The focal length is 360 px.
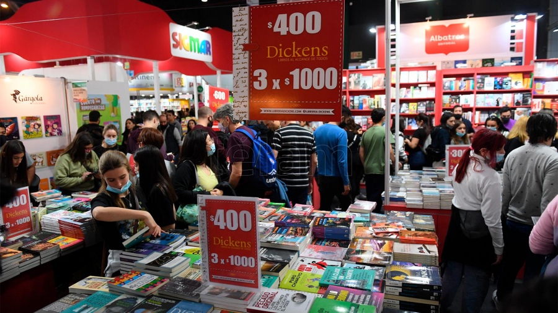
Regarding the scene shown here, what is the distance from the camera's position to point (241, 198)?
1617 mm

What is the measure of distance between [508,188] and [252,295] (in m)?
2.55

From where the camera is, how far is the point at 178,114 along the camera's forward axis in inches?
505

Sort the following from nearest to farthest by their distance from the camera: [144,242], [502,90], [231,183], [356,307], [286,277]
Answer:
[356,307]
[286,277]
[144,242]
[231,183]
[502,90]

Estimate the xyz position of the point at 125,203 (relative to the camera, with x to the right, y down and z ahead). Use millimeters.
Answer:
(-1011, 309, 2400)

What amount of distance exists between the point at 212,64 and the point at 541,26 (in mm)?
8654

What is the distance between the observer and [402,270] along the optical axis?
1.98 metres

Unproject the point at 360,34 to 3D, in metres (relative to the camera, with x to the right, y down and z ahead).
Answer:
(3.36, -5.04, 15.00)

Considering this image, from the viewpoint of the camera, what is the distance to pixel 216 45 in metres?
10.4

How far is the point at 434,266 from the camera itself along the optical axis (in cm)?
213

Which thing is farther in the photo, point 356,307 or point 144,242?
point 144,242

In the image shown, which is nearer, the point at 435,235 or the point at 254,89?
the point at 254,89

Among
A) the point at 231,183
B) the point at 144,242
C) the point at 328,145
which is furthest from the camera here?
the point at 328,145

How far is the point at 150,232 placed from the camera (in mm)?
2332

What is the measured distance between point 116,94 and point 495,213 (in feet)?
20.7

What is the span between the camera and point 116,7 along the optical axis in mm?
5895

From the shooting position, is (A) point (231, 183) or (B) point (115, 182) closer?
(B) point (115, 182)

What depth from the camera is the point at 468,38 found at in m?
7.12

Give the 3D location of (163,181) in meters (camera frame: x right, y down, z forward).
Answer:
(-0.87, 0.19, 2.76)

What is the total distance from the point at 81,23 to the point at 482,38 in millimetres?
6881

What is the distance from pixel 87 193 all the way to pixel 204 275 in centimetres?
267

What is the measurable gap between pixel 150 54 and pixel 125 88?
0.78 m

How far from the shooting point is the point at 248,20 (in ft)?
6.72
